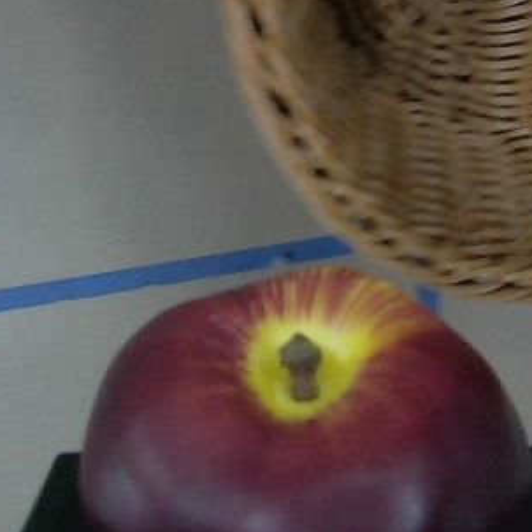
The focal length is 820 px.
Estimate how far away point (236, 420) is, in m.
0.13
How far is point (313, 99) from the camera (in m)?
0.24
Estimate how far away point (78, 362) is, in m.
0.34
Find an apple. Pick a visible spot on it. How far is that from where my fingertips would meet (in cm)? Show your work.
Where the fingertips would meet: pixel (297, 481), depth ≈ 16.0 cm
Apple: pixel (301, 443), depth ≈ 12.8 cm
Ahead = object depth - fingertip depth = 12.8 - 16.0 = -3.2 cm
Right of the fingertips ≈ -0.2 cm
Down from the fingertips ≈ -1.8 cm
Straight-line distance = sqrt(ahead^2 + right^2 + down^2) = sqrt((-3.2)^2 + (-0.2)^2 + (-1.8)^2) = 3.7 cm
